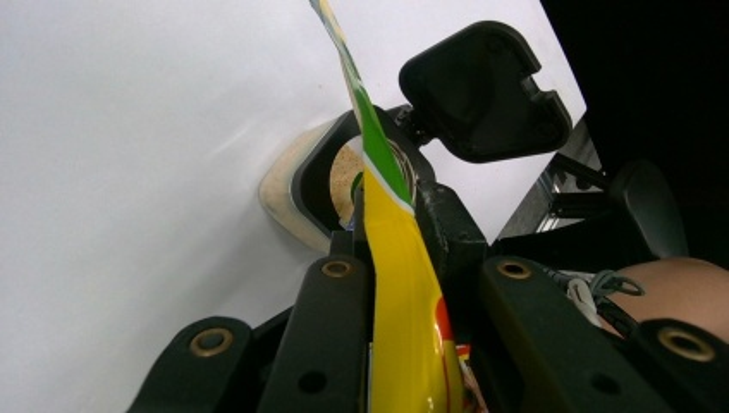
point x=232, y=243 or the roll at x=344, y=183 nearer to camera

The roll at x=344, y=183 is nearer the lens.

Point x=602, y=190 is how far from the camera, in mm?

Roughly 1268 millimeters.

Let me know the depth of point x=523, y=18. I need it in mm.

Around 393 millimeters.

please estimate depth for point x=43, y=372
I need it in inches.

Point x=43, y=372 sits about 7.8 inches away.

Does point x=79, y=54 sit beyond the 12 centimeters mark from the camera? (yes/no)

yes

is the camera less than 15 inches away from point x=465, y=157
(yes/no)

yes

